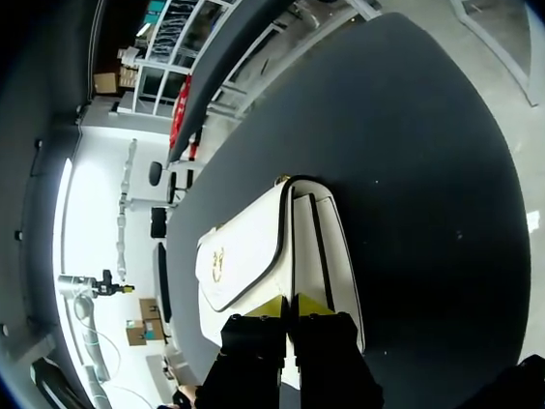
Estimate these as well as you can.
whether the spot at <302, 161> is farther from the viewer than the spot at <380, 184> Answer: yes
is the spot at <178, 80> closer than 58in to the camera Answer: no
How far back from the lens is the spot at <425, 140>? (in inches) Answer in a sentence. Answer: The depth is 4in.
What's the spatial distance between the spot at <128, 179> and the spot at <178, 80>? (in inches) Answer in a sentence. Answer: I'd say 103in.
